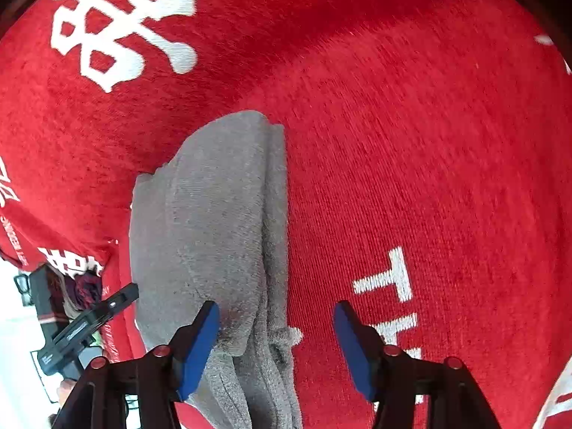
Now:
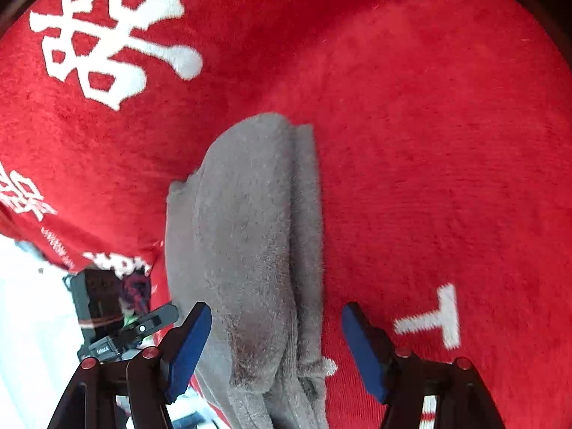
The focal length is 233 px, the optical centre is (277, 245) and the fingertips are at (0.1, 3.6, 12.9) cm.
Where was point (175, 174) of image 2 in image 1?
[144, 167]
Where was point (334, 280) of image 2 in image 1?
[297, 251]
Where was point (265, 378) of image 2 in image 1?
[240, 340]
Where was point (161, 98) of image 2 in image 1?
[151, 88]
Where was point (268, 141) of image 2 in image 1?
[249, 133]
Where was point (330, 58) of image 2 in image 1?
[305, 71]
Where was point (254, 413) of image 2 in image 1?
[228, 382]
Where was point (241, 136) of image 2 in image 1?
[223, 128]
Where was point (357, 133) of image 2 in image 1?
[321, 132]
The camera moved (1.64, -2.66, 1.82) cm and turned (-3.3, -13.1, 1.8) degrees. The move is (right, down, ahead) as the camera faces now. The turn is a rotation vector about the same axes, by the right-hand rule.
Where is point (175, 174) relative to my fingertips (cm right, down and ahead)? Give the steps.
Same point in image 1: (144, 167)
Lens distortion: too large to triangulate
Depth by eye ~ 29.3 cm
Right of the camera ~ -14.3 cm
Down from the camera ~ -10.0 cm
From the fingertips = (right, down, depth) - fingertips = (-14.3, -10.0, 29.3) - (0.1, 3.6, 12.9) = (-14.4, -13.6, 16.4) cm
Would closing now pinch that exact spot? no
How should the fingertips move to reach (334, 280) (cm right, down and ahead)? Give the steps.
Same point in image 1: (297, 251)
Lens distortion: small
Without the rotation = (297, 251) rotated by (3.3, 13.1, -1.8) degrees = (353, 236)
Disparity in y = 236 - 280 = -44 px
Pixels from centre = 236 - 245 = -9 px
Depth = (focal length * move down - pixels from centre * move ahead) / disparity = (233 * (-2.66) - (-9) * 1.82) / (-44) = (-619.78 - (-16.38)) / (-44) = -603.4 / (-44) = 13.7 cm
Right of the camera = (x - centre x) * depth / focal length = (334 - 277) * 13.7 / 233 = 3.4 cm
Down from the camera = (y - centre y) * depth / focal length = (280 - 245) * 13.7 / 233 = 2.1 cm
From the fingertips = (right, down, depth) - fingertips = (3.4, 2.1, 13.7) - (0.1, 3.6, 12.9) = (3.3, -1.5, 0.8) cm
Would closing now pinch that exact spot? maybe
